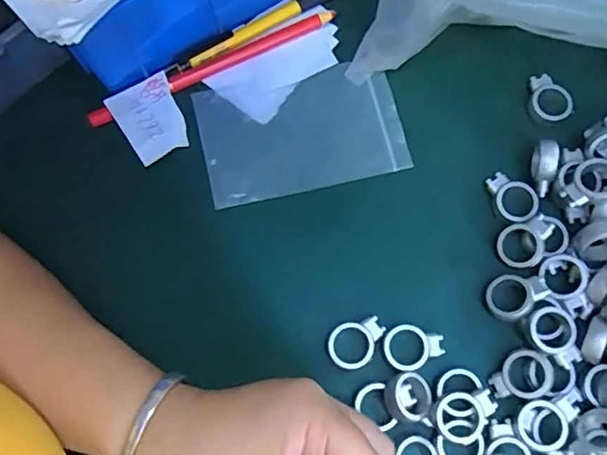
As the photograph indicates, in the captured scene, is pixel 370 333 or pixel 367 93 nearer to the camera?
pixel 370 333

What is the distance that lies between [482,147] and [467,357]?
0.130m

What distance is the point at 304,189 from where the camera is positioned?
0.348 m

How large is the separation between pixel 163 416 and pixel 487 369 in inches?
6.97

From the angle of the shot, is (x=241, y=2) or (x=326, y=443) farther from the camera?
(x=241, y=2)

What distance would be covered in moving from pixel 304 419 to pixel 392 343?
0.305ft

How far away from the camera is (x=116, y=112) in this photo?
13.95 inches

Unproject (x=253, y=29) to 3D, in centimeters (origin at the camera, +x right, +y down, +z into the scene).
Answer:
(-3.2, -12.8, 36.7)

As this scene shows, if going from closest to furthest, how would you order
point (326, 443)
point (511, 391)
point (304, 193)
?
point (326, 443)
point (511, 391)
point (304, 193)

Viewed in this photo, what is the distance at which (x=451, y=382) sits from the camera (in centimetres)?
30.5

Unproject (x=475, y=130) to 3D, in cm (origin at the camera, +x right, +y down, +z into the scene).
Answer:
(10.9, -6.1, 35.2)

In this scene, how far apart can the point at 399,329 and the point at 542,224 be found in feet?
0.333

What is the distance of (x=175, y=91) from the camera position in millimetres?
364

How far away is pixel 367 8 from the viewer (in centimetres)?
36.5

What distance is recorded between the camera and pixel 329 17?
36.7 centimetres

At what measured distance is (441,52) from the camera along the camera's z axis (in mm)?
368

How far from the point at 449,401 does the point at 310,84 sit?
0.208 metres

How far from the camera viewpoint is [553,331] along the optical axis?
313 millimetres

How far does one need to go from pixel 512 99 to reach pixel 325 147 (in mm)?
124

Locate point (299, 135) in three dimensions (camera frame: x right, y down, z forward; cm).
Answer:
(-0.2, -5.8, 35.4)

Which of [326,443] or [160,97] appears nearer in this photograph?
[326,443]

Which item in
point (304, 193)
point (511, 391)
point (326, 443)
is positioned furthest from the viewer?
point (304, 193)

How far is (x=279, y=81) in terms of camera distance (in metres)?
0.363
